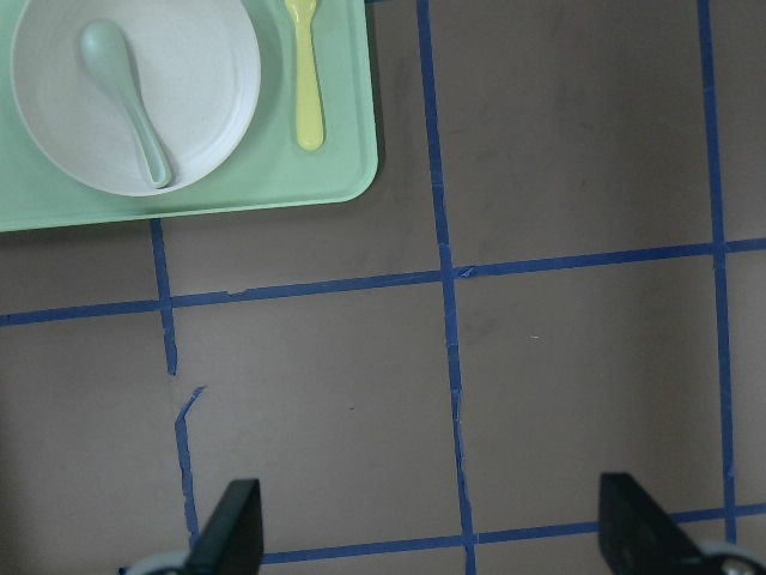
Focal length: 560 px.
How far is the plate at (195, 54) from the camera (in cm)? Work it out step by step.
Real size: about 19.8 cm
Edges: (16, 98), (257, 98)
Apparent size = 257 - 16 = 241 px
Depth = focal length * real size / apparent size = 560 * 19.8 / 241 = 46.0 cm
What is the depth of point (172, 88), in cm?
46.6
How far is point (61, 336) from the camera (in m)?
0.481
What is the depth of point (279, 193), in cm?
47.3
